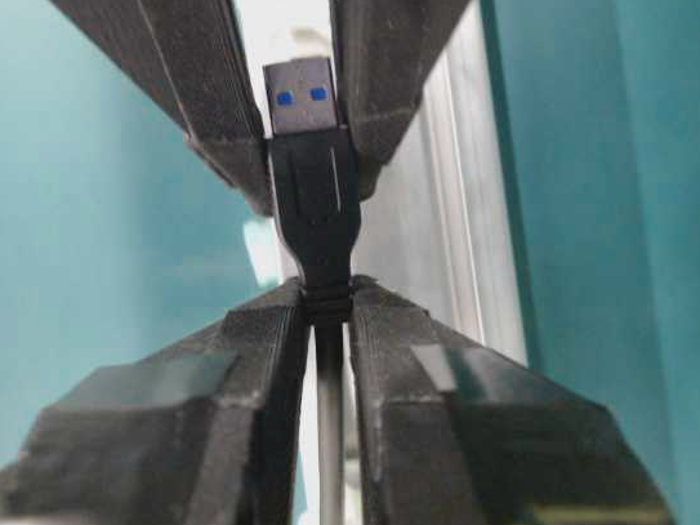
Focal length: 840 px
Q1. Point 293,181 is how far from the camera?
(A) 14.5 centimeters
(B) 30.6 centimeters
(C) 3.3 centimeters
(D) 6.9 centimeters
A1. A

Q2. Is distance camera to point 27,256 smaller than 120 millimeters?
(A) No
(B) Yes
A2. A

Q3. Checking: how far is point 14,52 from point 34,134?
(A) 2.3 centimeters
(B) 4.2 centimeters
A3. A

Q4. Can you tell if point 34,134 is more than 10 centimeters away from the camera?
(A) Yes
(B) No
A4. A

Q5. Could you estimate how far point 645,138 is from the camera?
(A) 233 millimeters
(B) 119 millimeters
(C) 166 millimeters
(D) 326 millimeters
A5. A

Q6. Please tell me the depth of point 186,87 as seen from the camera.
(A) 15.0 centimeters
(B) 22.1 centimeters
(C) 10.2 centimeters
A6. C

